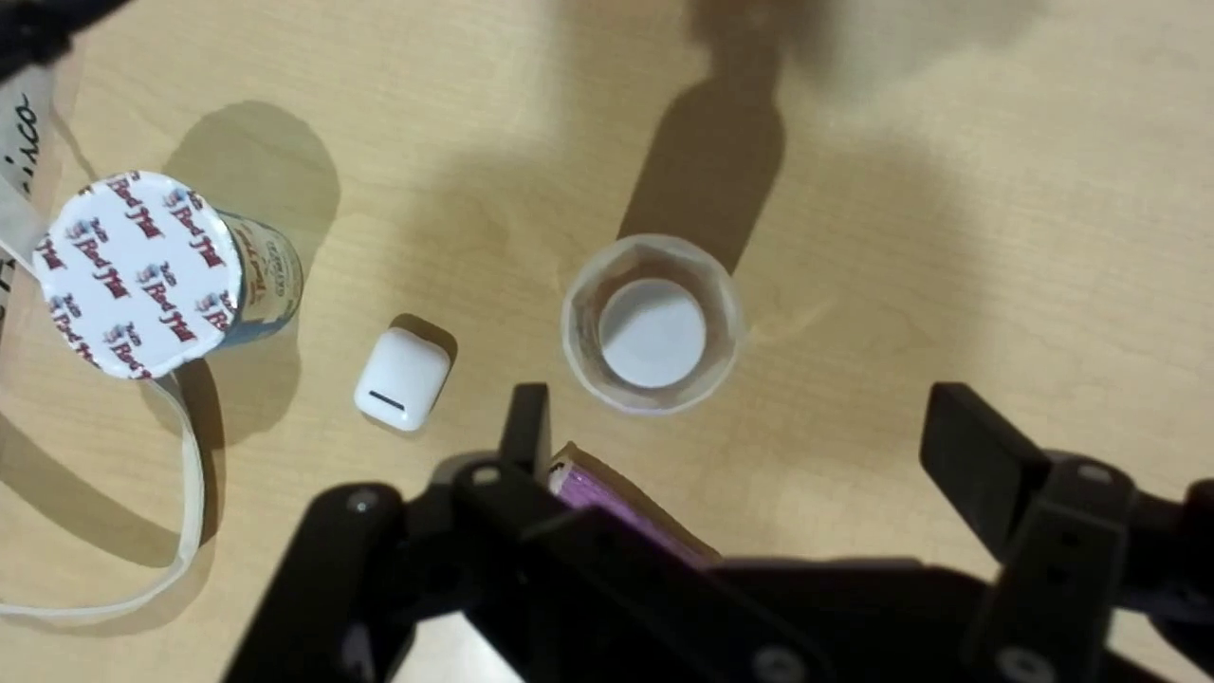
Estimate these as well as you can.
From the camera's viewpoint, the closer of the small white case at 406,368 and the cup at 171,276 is the cup.
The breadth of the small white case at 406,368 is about 0.043 meters.
